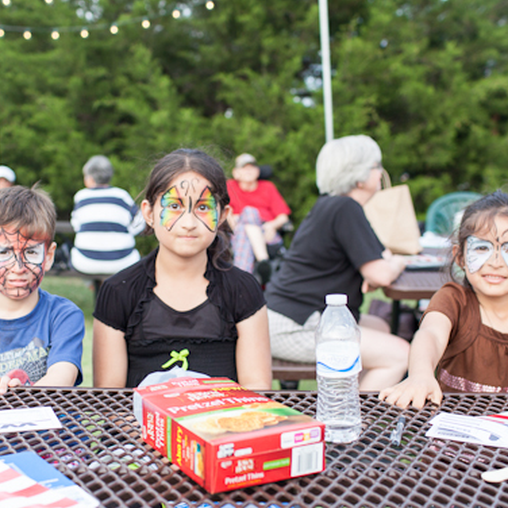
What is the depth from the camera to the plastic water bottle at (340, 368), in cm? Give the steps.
Opposite edges: (337, 293), (337, 443)
True span across the line of sight ≈ 32.9 cm
Apparent span = 443 − 293 = 150 px
Focal length ≈ 620 px
Depth = focal length × true span / apparent span = 620 × 32.9 / 150 = 136.0 cm
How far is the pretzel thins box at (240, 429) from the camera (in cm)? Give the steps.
Opposite edges: (142, 435), (325, 435)
True span across the line of sight ≈ 32.0 cm
Apparent span = 325 − 142 = 183 px
Depth = focal length × true span / apparent span = 620 × 32.0 / 183 = 108.4 cm
